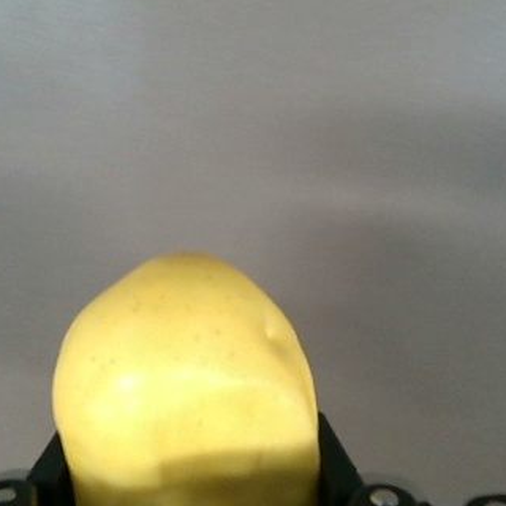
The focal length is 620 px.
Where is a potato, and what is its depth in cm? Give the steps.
Position in the image: (187, 413)
Endpoints: (59, 430), (317, 430)
Span in the image = 317 - 59 = 258 px
True span ≈ 5.2 cm
Depth = focal length · true span / span in the image = 620 · 5.2 / 258 = 12.5 cm
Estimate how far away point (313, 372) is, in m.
0.292
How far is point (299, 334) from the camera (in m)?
0.287
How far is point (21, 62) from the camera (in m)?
0.263
